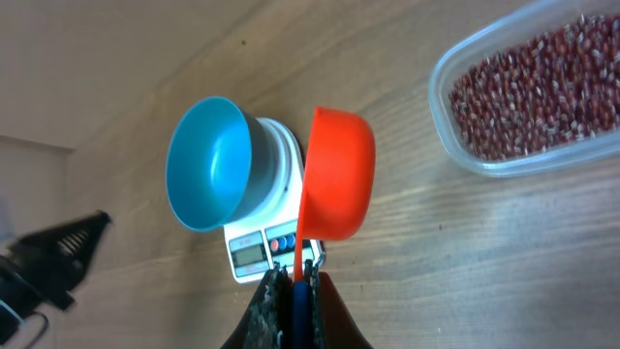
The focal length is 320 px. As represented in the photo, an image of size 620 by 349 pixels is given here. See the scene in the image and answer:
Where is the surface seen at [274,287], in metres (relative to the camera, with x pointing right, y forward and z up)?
(-0.008, 0.077, -0.028)

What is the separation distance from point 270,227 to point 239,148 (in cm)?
11.9

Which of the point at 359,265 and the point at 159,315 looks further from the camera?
the point at 159,315

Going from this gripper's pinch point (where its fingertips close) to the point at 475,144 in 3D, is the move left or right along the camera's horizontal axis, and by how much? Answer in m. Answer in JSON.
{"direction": "right", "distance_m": 0.147}

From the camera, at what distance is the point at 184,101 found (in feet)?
2.02

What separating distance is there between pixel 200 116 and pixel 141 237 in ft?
1.17

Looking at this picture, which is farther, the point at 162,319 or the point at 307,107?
the point at 162,319

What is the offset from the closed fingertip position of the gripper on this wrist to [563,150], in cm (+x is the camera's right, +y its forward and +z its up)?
(17.5, 11.8, 5.0)

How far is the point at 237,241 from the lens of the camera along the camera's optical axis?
450 mm

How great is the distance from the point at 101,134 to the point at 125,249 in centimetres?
34.6

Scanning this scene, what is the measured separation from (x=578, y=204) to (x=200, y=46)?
0.61 metres

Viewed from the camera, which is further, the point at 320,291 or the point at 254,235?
the point at 254,235

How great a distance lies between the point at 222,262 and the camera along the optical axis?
19.39 inches

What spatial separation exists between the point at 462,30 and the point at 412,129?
115 millimetres

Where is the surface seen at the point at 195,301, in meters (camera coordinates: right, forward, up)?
(-0.186, 0.518, -0.212)

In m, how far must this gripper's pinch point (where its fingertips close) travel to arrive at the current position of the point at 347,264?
0.29

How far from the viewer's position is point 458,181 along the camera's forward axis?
1.031 ft

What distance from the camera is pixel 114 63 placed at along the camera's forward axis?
1.986ft

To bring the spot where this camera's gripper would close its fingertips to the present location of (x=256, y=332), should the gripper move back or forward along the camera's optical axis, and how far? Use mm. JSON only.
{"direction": "back", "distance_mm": 36}

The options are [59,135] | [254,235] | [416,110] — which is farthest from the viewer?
[59,135]

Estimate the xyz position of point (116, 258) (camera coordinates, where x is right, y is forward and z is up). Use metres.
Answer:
(-0.421, 0.688, -0.188)

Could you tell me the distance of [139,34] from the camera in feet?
1.80

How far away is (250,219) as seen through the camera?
437 mm

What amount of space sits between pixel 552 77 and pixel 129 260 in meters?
0.75

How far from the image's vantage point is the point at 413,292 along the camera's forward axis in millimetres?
324

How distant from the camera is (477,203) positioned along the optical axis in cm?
30.2

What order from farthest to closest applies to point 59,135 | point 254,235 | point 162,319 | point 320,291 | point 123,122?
point 59,135, point 123,122, point 162,319, point 254,235, point 320,291
